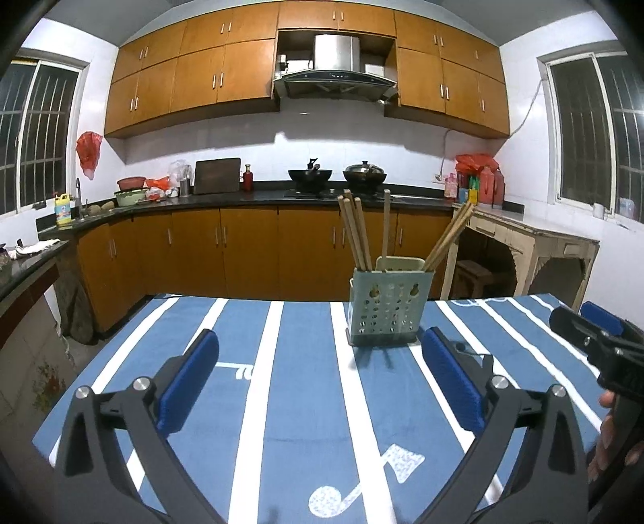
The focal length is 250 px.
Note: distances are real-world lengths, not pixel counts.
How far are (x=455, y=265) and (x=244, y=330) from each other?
1.516 m

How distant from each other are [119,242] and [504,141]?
3236 millimetres

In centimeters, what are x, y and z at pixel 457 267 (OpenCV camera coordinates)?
(88.3, 3.3, 143.8)

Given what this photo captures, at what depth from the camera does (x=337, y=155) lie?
1.900m

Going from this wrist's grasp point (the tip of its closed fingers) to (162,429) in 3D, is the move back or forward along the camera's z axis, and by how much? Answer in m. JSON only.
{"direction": "back", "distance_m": 0.077}

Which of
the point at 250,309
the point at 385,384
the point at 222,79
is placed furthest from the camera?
the point at 222,79

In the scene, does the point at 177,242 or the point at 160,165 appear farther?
the point at 160,165

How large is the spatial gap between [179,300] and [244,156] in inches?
66.58

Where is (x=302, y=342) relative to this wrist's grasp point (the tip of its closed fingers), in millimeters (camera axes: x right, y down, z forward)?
(-34, 105, 287)

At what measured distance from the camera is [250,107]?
1576 millimetres

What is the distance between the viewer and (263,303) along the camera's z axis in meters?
0.538

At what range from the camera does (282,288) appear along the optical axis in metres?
1.664

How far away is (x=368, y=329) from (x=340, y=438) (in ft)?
0.657

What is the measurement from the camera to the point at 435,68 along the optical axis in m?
1.322

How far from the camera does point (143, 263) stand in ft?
5.069

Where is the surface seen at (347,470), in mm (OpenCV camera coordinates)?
(28, 222, 193)

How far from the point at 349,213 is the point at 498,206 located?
2.123 meters

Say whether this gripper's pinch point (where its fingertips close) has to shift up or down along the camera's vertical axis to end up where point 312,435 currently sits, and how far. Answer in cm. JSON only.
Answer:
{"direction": "down", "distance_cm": 16.9}

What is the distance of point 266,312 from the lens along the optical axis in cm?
50.1

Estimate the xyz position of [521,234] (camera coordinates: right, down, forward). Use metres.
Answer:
(0.892, -0.125, 0.833)

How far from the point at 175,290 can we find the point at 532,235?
87.25 inches

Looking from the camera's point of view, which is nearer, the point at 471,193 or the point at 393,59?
the point at 393,59

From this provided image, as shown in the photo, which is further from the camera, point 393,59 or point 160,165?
point 160,165

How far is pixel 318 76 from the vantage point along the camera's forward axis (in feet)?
4.279

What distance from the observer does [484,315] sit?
1.626 feet

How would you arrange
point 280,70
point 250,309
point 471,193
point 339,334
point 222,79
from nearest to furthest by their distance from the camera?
point 339,334 → point 250,309 → point 222,79 → point 280,70 → point 471,193

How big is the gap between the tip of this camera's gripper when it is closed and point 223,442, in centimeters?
22.3
